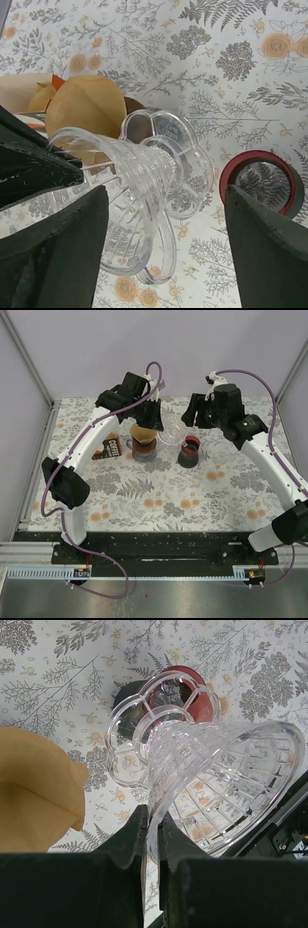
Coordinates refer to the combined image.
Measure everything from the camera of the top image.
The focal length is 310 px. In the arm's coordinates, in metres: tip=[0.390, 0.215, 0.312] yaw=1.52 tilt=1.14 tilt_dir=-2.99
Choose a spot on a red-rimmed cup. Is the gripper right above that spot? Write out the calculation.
Red-rimmed cup: pixel (262, 183)
Where the gripper would land: (255, 213)
Offset right in the picture ≈ 0.013 m
Offset up in the picture ≈ 0.040 m
Picture right, in the arm's axes = (cos(yaw), sin(yaw)) = (cos(1.52), sin(1.52)) = (0.051, 0.999)
Picture up, in the arm's axes = (-sin(yaw), cos(yaw)) = (-0.999, 0.051)
Move = offset right * picture right + offset up * picture up = 0.013 * (0.051, 0.999) + 0.040 * (-0.999, 0.051) = (-0.039, 0.015) m
Target = tip + move = (0.390, 0.215) + (-0.039, 0.015) = (0.351, 0.230) m
Length of the move = sqrt((-0.039)^2 + 0.015^2) = 0.042 m
Lined up (within 0.02 m)? 0.042 >= 0.02, so no
